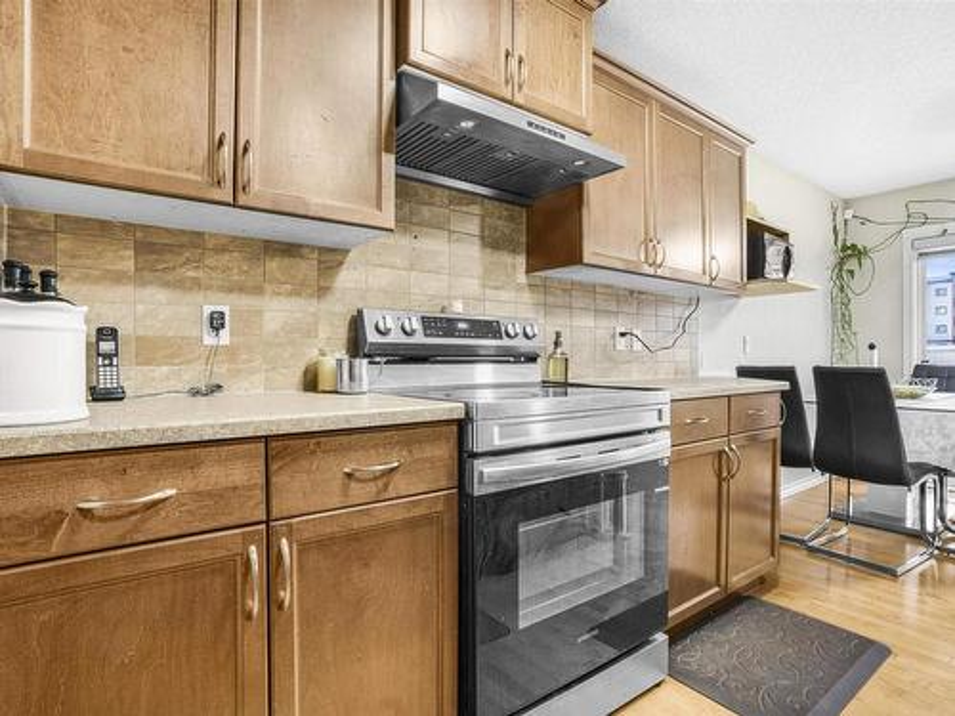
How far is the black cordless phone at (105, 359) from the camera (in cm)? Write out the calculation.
Edges: (108, 325), (108, 401)
Physical span across the line of sight ≈ 18.8 cm
Apparent span = 401 - 325 = 76 px
Focal length ≈ 540 px
Distance from the camera = focal length × physical span / apparent span = 540 × 18.8 / 76 = 133.6 cm
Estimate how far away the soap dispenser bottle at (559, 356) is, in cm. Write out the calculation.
Edges: (557, 330), (557, 383)
Physical span across the line of sight ≈ 22.5 cm
Apparent span = 383 - 330 = 53 px
Distance from the camera = focal length × physical span / apparent span = 540 × 22.5 / 53 = 229.2 cm
